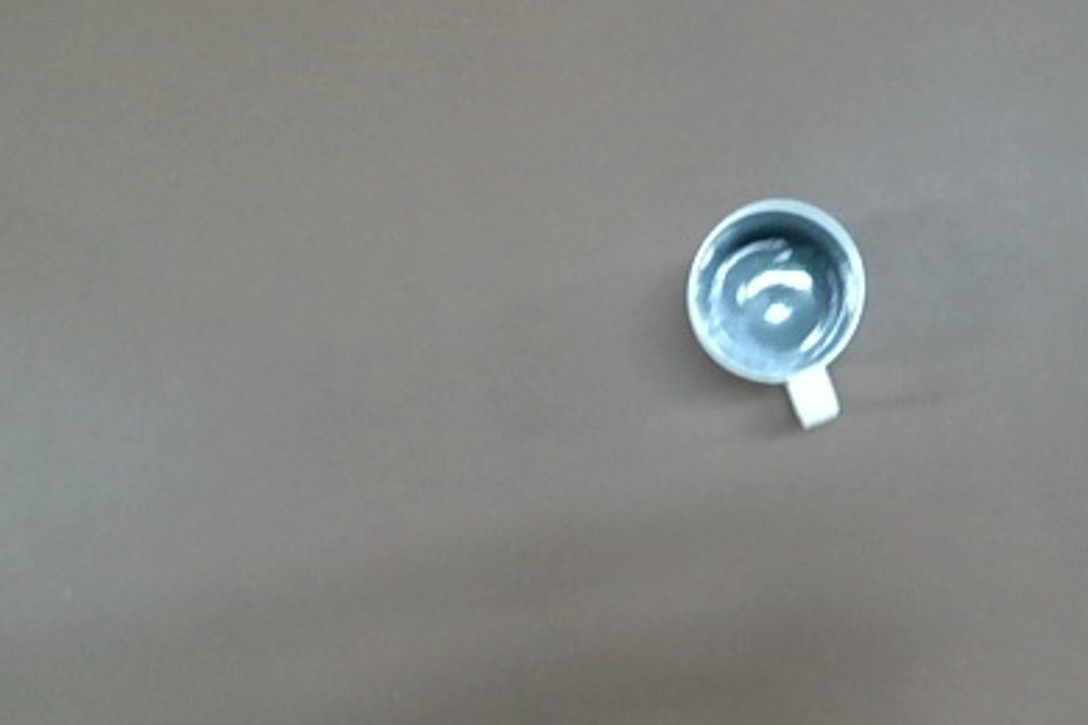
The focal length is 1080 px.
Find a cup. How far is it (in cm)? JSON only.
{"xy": [776, 283], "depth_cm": 55.8}
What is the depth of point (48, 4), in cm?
61.9
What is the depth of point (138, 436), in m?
0.642
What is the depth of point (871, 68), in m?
0.586
